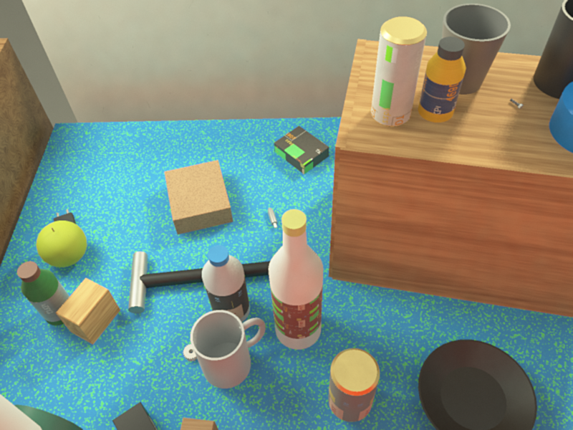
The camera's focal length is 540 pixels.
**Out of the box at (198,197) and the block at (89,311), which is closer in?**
the block

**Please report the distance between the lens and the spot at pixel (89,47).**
120.1 centimeters

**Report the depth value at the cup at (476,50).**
68.5 centimeters

